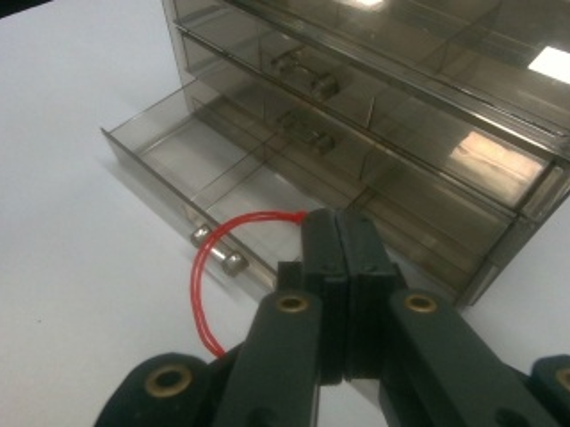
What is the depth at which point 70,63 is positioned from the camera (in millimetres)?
344

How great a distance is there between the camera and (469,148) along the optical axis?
0.489 ft

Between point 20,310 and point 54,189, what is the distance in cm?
8.4

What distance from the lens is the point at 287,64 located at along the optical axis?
0.185 metres

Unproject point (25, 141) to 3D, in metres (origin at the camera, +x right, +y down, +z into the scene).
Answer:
(-0.188, -0.052, 0.284)

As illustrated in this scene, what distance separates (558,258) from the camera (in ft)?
0.718

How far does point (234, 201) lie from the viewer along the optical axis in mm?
245

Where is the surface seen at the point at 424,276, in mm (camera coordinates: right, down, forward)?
(77, 35, 211)

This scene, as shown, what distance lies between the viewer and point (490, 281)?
178 mm

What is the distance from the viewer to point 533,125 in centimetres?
13.3

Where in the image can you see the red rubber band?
(207, 274)

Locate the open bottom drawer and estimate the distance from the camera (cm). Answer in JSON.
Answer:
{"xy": [189, 169], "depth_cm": 26.2}

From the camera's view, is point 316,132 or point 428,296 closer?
point 428,296

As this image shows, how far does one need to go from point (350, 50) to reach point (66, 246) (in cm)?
19.1

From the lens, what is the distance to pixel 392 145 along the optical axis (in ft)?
0.577

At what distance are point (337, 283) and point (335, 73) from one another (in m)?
0.123

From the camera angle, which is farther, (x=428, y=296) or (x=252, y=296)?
(x=252, y=296)

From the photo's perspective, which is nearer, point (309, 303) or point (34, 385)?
point (309, 303)

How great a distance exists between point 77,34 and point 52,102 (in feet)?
0.340
